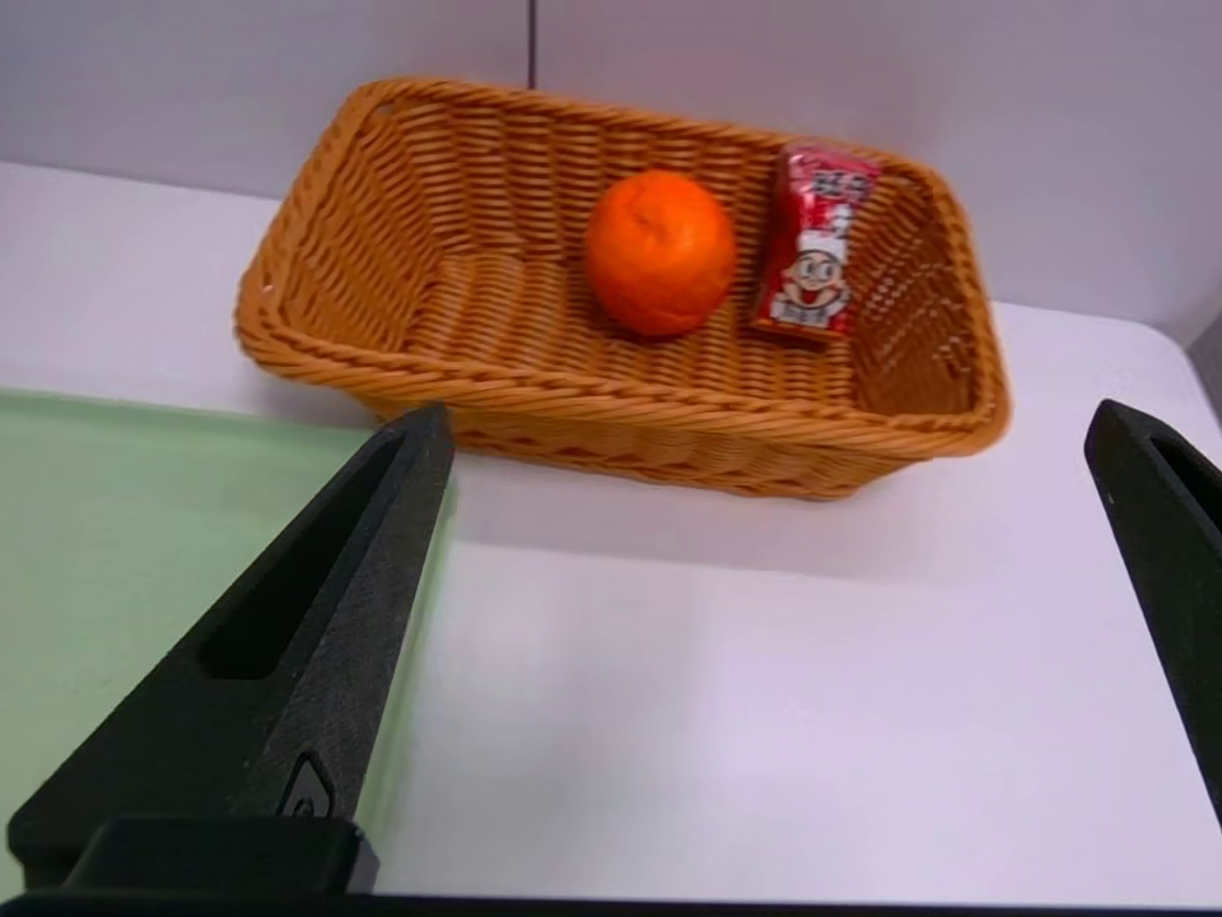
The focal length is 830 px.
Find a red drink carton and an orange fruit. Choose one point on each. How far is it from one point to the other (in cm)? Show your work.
Red drink carton: at (812, 247), depth: about 38.2 cm
Orange fruit: at (660, 254), depth: about 36.3 cm
Gap in the image plane: about 7.0 cm
Depth gap = 38.2 - 36.3 = 1.9 cm
Total distance = sqrt(gap in the image plane^2 + depth gap^2) = sqrt(7.0^2 + 1.9^2) = 7.3 cm
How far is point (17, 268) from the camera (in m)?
0.401
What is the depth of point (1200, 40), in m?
0.385
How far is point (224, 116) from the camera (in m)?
0.417
